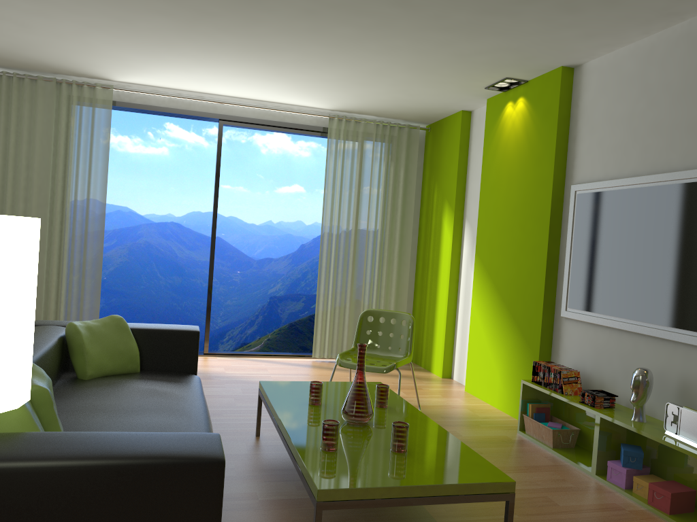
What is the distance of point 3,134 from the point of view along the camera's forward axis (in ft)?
18.1

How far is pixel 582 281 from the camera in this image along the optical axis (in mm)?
4078

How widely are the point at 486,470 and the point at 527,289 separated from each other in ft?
7.64

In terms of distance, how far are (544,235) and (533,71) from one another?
1238 millimetres

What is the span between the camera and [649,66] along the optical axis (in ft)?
12.0

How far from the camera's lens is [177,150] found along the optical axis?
11932 millimetres

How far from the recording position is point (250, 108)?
20.4 ft

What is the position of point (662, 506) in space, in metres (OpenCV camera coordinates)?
(1.57, 1.22, 3.01)

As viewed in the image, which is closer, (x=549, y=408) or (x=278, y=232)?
(x=549, y=408)

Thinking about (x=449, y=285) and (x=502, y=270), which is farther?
(x=449, y=285)

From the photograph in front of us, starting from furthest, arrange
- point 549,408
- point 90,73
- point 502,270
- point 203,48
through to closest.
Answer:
point 90,73 → point 502,270 → point 203,48 → point 549,408

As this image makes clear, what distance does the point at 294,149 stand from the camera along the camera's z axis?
1245 centimetres

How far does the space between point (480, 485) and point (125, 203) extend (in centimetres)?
1061

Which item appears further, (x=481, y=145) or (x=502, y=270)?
(x=481, y=145)

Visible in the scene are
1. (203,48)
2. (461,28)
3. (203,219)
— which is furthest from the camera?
(203,219)

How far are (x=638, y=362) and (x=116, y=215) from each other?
1018cm

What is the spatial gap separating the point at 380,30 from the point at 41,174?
3.57m

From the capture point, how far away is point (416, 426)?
305 cm

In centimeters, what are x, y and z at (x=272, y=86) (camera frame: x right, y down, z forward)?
(-69, -159, 550)

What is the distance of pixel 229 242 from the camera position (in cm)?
1231

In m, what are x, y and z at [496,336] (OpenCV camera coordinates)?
(1.22, 0.63, 4.98)

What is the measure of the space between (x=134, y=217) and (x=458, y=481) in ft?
34.6

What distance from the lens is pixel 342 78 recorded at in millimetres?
5069
